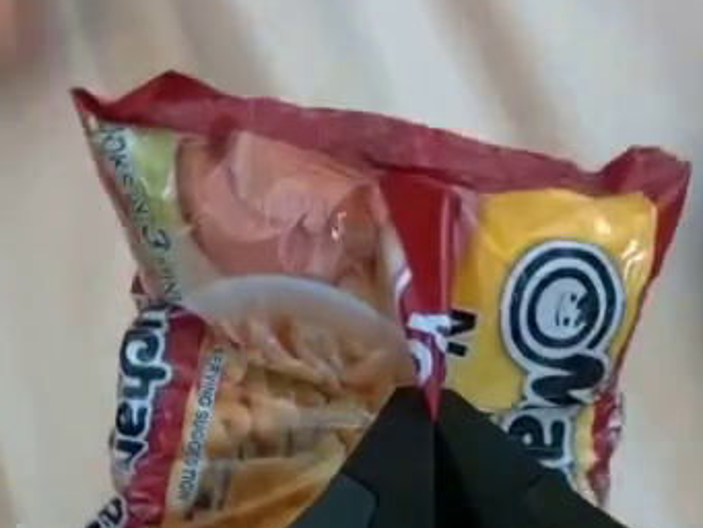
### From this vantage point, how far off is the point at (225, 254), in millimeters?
About 116 millimeters

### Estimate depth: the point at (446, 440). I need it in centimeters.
About 8.4 centimeters

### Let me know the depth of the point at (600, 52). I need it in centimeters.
About 35.1 centimeters

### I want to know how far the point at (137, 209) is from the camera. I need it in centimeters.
About 11.9 centimeters

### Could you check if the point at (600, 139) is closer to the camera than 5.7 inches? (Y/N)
N

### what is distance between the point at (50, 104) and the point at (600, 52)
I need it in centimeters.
About 27.2 centimeters

